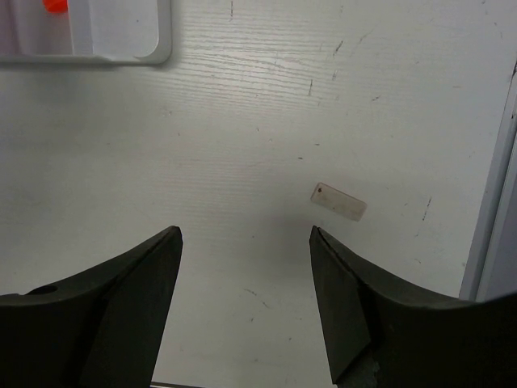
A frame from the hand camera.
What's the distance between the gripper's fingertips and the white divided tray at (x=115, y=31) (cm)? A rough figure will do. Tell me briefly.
I estimate 27cm.

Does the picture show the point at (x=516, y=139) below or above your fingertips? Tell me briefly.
In the picture, the point at (x=516, y=139) is above the fingertips.

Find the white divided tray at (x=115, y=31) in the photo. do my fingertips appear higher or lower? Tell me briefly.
In the photo, the fingertips appear lower than the white divided tray at (x=115, y=31).

